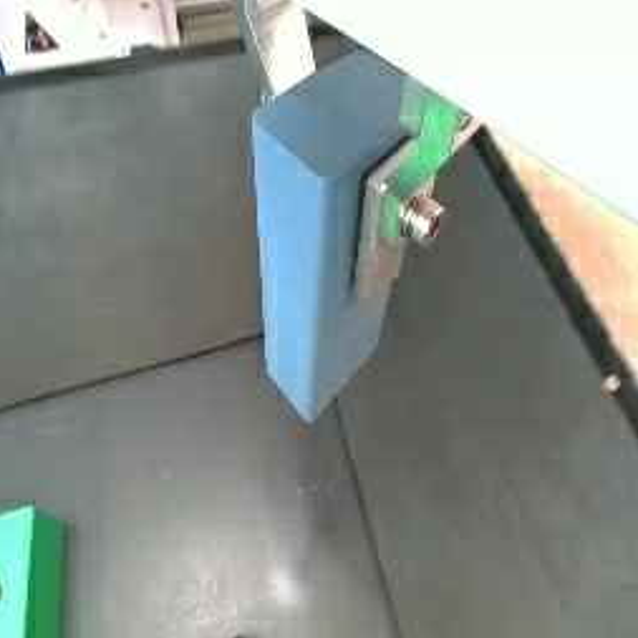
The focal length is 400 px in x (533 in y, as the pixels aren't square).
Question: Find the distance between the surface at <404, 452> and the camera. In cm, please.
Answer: roughly 33.9 cm

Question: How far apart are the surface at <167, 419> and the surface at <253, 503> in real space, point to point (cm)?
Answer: roughly 10.8 cm

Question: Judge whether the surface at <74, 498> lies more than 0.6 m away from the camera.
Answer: no

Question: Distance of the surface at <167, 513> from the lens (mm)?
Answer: roughly 353 mm

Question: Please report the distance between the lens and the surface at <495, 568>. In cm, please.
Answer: roughly 28.1 cm

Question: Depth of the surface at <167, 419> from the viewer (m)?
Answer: roughly 0.389 m

